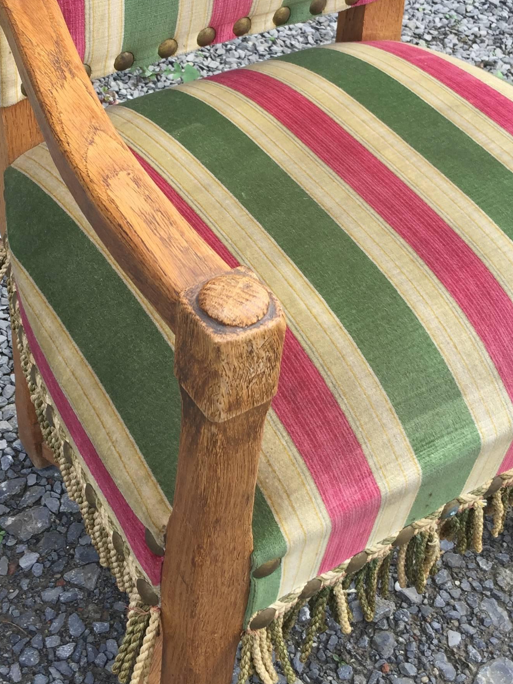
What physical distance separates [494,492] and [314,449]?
0.31m

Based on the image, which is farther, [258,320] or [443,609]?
[443,609]

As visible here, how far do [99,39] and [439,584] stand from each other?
2.92 feet

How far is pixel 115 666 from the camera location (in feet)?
3.05

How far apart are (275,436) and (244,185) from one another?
0.98 ft

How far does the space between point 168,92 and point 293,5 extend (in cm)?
20

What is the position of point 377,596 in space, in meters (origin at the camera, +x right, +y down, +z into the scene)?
(0.16, 0.34, 1.34)

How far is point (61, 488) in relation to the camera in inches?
57.6

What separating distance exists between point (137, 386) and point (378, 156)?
0.39m

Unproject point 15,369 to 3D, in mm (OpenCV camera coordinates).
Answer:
(-334, 38, 1335)

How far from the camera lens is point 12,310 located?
3.71 feet

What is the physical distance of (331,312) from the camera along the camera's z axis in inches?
34.3

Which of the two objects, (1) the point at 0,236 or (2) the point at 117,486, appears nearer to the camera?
(2) the point at 117,486

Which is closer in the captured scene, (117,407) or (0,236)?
(117,407)

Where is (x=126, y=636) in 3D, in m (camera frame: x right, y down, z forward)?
(-0.12, 0.27, 0.90)

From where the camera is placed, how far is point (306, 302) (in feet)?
2.87

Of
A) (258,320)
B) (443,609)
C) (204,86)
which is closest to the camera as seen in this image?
(258,320)

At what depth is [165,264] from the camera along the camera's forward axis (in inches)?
25.4

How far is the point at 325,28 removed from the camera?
255 centimetres

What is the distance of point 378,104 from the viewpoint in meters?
1.10

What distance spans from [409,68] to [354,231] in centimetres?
34

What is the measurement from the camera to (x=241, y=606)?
0.83m

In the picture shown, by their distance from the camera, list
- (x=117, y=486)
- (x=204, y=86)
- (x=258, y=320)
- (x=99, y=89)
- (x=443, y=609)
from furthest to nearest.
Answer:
(x=99, y=89) > (x=443, y=609) > (x=204, y=86) > (x=117, y=486) > (x=258, y=320)
